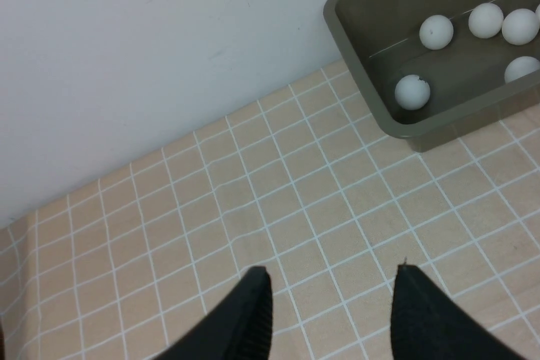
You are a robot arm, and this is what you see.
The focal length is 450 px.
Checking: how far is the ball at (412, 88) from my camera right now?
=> roughly 0.507 metres
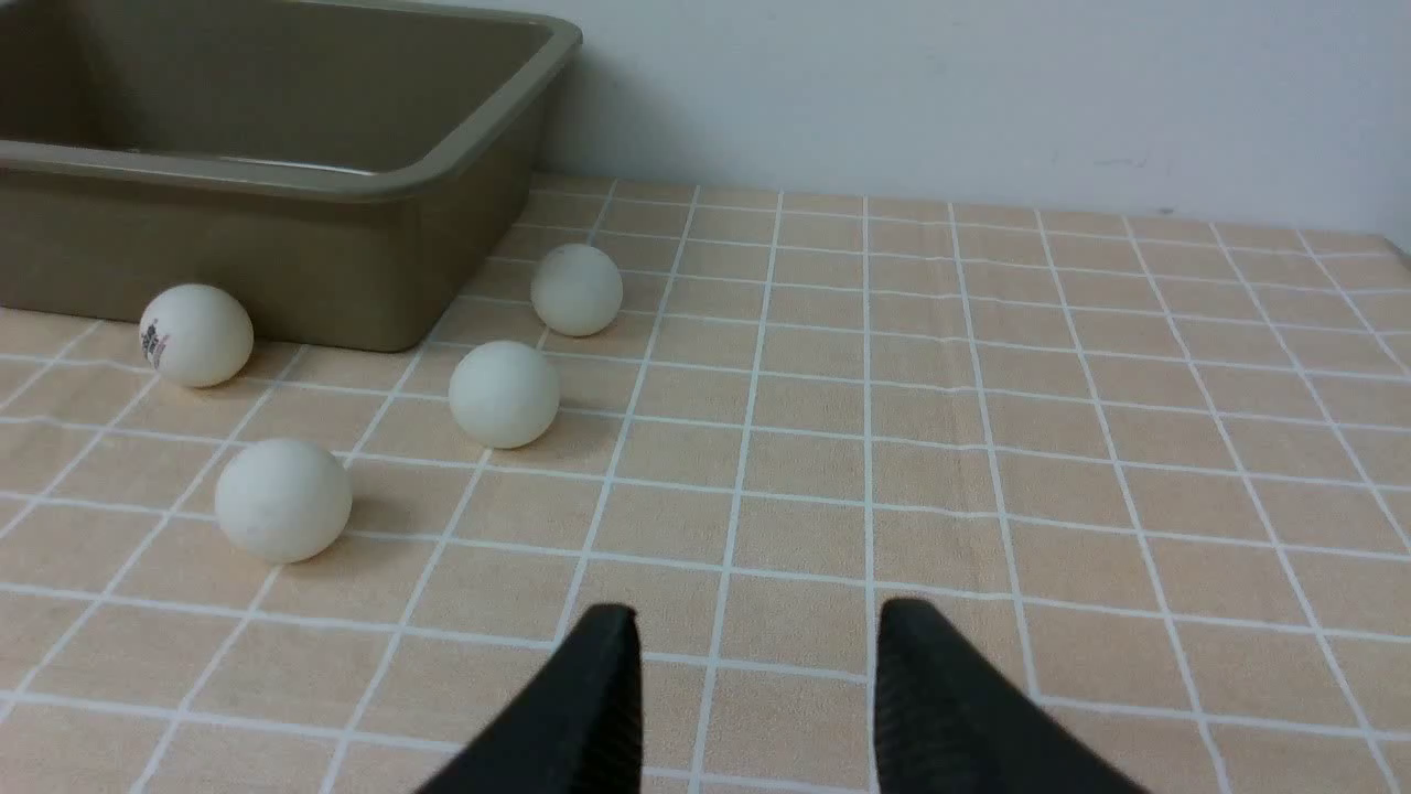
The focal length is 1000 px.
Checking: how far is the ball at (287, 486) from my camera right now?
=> roughly 0.310 metres
